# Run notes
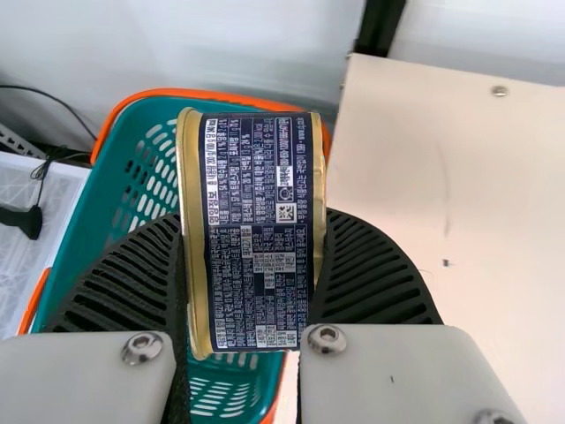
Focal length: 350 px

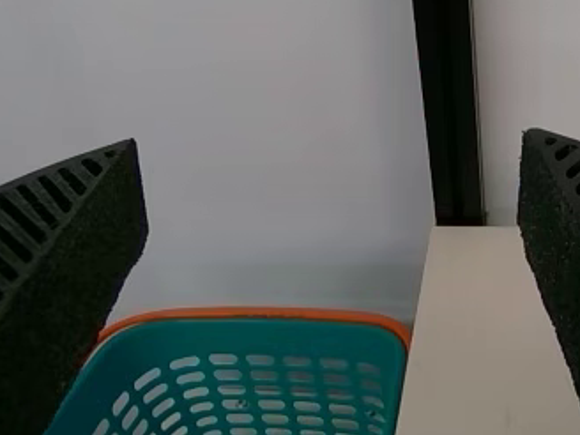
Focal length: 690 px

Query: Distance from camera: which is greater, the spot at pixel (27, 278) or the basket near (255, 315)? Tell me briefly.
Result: The basket near (255, 315), by depth.
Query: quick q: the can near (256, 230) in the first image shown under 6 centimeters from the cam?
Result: No.
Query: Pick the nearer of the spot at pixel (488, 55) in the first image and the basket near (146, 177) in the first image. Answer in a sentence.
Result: The nearer one is the spot at pixel (488, 55) in the first image.
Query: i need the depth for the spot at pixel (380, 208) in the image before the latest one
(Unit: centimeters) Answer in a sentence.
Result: I'd say 35.0 centimeters.
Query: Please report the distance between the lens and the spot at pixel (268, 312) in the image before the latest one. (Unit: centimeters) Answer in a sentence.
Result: That's 11.9 centimeters.
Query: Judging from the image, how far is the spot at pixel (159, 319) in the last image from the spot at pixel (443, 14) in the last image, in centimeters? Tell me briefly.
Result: Around 34.7 centimeters, point to point.
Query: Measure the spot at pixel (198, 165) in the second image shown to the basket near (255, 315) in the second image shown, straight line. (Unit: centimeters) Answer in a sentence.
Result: I'd say 16.3 centimeters.
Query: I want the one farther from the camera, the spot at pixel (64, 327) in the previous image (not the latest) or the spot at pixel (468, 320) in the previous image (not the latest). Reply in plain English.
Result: the spot at pixel (468, 320) in the previous image (not the latest)
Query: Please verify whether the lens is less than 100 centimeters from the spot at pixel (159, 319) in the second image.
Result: Yes.
